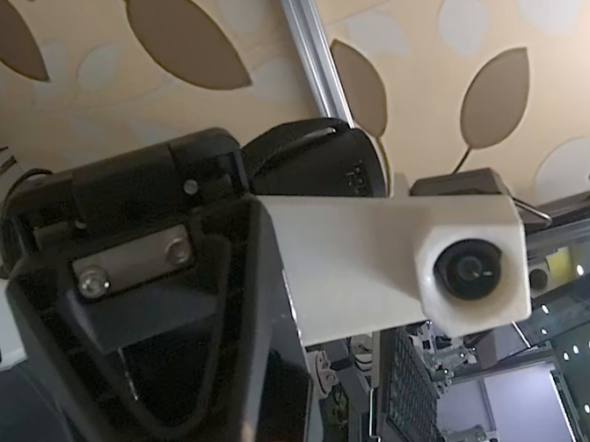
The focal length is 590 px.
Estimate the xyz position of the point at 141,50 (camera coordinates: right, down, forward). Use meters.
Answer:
(-0.168, -0.177, 0.661)

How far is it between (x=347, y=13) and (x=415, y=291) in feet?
1.509

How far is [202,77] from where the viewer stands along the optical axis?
667 mm

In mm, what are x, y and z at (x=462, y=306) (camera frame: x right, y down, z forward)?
(59, 28, 201)

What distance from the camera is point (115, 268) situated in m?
0.165

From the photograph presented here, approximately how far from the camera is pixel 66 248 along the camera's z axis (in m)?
0.174

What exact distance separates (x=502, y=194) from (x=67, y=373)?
0.467 feet

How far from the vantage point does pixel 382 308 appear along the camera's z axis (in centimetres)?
20.9

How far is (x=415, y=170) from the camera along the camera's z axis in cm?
68.4

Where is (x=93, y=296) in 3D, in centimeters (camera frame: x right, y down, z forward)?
(-5.3, 1.9, 16.0)

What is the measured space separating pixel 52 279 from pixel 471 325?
133 mm

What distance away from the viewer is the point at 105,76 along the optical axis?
2.234 feet

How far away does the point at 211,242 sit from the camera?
0.555 ft

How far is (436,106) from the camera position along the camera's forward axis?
0.645 meters

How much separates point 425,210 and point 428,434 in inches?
28.37

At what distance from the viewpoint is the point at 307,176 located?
27.5 cm
